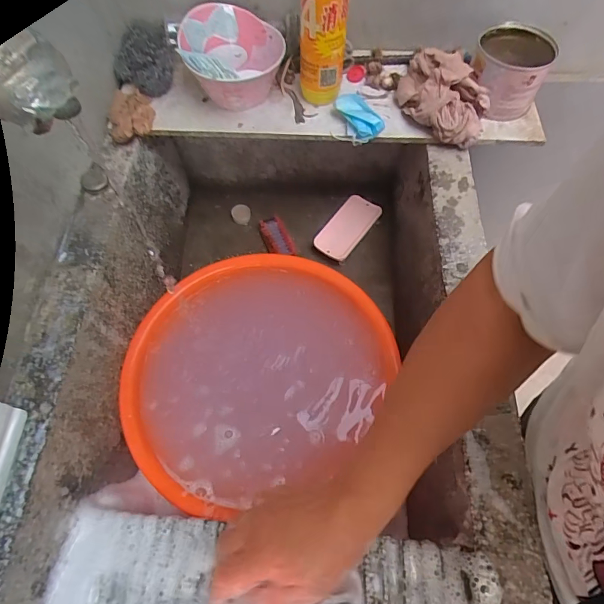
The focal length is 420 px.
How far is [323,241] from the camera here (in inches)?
28.34

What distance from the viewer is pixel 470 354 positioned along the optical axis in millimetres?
290

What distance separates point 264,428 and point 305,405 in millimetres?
56

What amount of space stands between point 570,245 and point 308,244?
552 millimetres

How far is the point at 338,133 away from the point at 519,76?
0.757 ft

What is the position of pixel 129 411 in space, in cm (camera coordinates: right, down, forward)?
(-21.2, 13.4, 52.0)

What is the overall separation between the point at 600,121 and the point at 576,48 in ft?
0.53

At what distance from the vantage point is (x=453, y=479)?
1.372 feet

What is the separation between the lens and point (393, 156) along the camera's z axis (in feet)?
2.36

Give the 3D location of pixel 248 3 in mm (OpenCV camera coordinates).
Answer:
(-77, -432, 615)

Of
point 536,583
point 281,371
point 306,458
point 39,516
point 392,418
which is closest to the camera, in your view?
point 392,418

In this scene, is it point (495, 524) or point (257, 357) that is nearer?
point (495, 524)

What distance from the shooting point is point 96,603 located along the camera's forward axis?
0.42 meters

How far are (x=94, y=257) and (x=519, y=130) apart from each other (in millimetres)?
574

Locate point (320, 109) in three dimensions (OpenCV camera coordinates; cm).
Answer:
(2.5, -26.8, 59.1)

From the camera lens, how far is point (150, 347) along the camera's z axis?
1.835 ft

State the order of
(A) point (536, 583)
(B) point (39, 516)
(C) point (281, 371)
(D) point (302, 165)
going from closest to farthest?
(A) point (536, 583) → (B) point (39, 516) → (C) point (281, 371) → (D) point (302, 165)

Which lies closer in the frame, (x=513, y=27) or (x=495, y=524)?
(x=495, y=524)

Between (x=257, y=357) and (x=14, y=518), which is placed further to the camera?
(x=257, y=357)

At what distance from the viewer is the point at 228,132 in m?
0.58

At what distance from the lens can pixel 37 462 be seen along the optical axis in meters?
0.41

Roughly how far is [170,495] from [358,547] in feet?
0.83

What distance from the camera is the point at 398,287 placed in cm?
67.3
